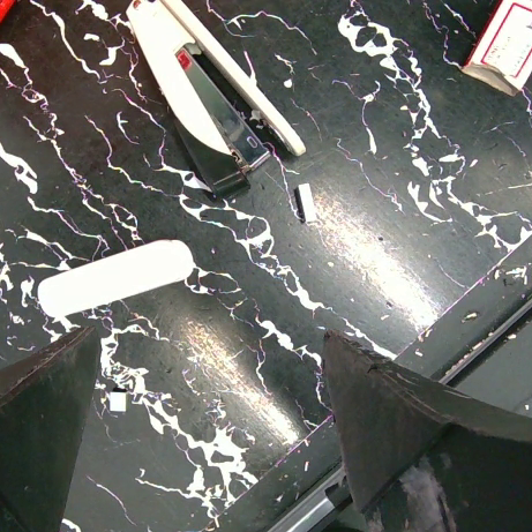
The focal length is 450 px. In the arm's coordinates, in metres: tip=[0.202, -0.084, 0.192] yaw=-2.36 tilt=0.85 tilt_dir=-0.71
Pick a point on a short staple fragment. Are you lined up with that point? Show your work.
Short staple fragment: pixel (305, 202)
Going straight down, the gripper lands at: (233, 303)
Error right in the image ≈ 0.050 m
Error up in the image ≈ 0.073 m
Image right, in the arm's axes = (cos(yaw), sin(yaw)) = (cos(-2.36), sin(-2.36)) = (-0.710, -0.704)
Image up, in the arm's axes = (-sin(yaw), cos(yaw)) = (0.704, -0.710)
Move = error right × image right + error up × image up = 0.050 × (-0.710, -0.704) + 0.073 × (0.704, -0.710) = (0.016, -0.087) m
New position = tip + move = (0.202, -0.084) + (0.016, -0.087) = (0.218, -0.171) m
Length of the move = √(0.016² + (-0.087)²) = 0.088 m
Lined up (within 0.02 m)? 0.088 ≥ 0.02, so no
